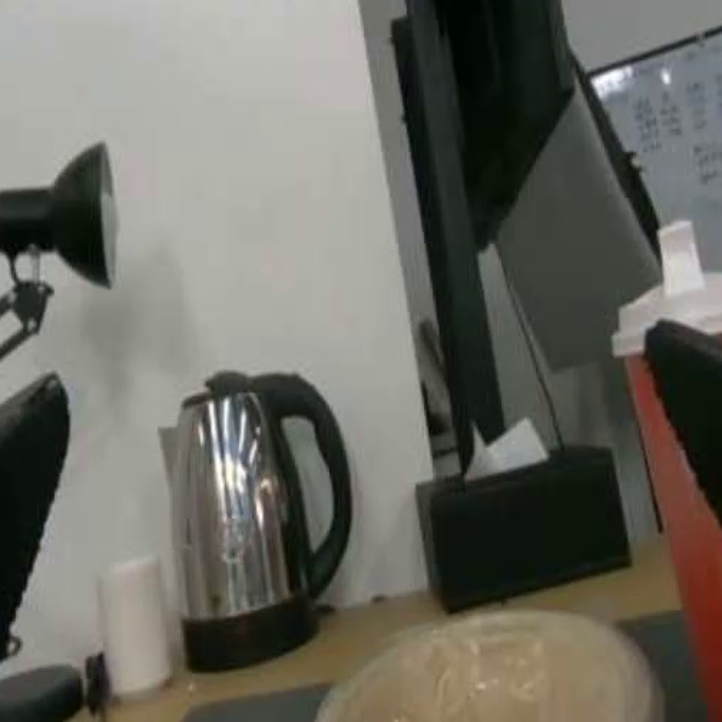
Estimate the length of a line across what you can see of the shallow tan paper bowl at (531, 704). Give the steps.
Physical size ≈ 15.2 cm
Edge pixels: (317, 718), (660, 696)
Size in pixels = √((660 - 317)² + (718 - 696)²) = 344 px
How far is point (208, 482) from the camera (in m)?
0.76
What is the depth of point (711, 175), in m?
2.67
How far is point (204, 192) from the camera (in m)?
0.93
